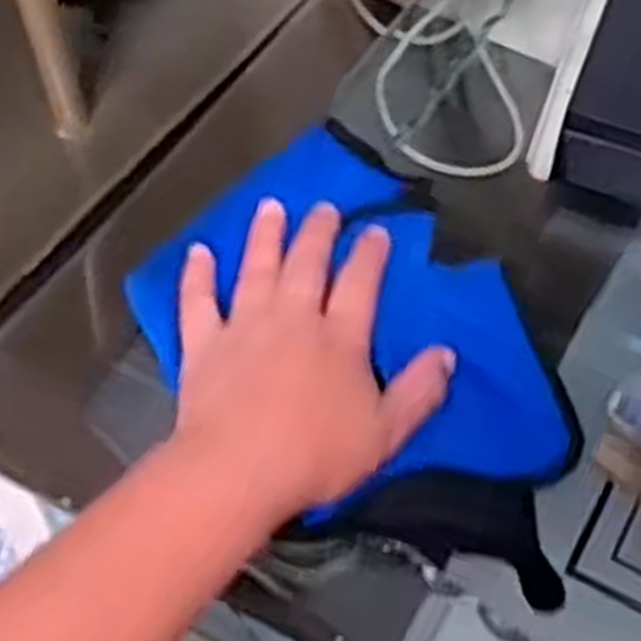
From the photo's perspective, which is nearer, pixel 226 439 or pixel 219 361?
pixel 226 439

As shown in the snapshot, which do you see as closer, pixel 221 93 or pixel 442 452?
pixel 442 452

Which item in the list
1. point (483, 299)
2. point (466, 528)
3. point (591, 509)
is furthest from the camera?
point (591, 509)

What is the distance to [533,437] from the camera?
20.69 inches

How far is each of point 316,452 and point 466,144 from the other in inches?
16.02

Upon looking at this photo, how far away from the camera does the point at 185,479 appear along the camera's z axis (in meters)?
0.44

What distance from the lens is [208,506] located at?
17.02 inches

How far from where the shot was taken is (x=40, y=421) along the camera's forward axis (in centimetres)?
76.4

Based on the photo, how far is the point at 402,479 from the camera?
1.682 ft

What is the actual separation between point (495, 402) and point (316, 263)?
4.45 inches

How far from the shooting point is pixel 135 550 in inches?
16.55

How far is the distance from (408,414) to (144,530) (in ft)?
0.46

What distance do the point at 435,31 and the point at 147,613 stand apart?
0.53 meters

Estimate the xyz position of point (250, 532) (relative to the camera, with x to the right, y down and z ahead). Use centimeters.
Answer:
(-2.7, 8.2, 44.3)

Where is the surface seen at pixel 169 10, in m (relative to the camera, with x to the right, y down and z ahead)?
(-0.119, -0.246, 0.925)

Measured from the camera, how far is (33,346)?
77.8 centimetres

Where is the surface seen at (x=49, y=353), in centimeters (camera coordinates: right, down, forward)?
(-18.1, 2.2, 78.2)

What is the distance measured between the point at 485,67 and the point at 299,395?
0.40m

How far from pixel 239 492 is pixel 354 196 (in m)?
0.22

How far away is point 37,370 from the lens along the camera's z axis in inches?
30.51

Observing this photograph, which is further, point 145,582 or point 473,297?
point 473,297

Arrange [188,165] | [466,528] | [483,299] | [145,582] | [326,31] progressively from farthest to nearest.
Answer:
[326,31] > [188,165] > [483,299] > [466,528] > [145,582]

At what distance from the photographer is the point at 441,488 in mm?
512
